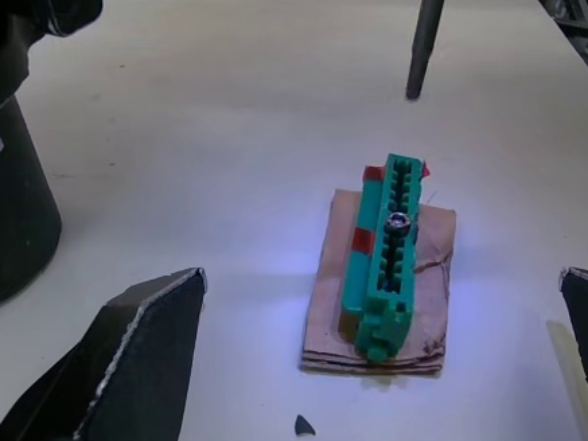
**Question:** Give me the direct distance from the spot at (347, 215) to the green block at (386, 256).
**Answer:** 0.026 m.

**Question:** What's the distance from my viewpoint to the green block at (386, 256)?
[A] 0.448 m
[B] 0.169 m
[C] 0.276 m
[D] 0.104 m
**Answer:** D

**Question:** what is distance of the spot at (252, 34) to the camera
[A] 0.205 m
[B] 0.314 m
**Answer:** A

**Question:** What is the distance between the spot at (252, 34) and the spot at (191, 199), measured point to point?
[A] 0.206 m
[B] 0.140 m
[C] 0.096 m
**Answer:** C

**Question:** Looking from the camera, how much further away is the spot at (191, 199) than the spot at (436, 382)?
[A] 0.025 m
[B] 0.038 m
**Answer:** B

